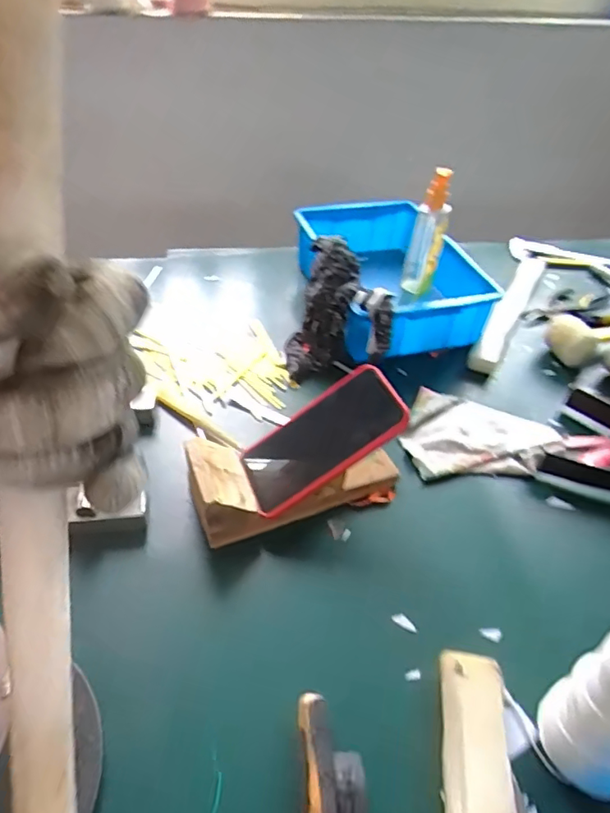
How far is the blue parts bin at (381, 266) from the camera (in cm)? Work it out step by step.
Opposite edges: (304, 278), (490, 278)
Real size ≈ 27.0 cm
Size in pixels = 490 − 304 = 186 px
Focal length ≈ 540 px
Distance from the camera = focal length × real size / size in pixels = 540 × 27.0 / 186 = 78.4 cm
